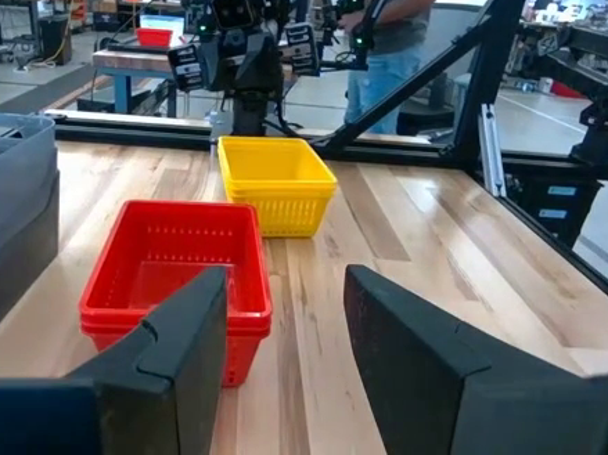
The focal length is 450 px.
* **required lateral move for the red basket seen at column 172, row 239:** Left
* **TCP to the red basket seen at column 172, row 239 along tool axis:** 271 mm
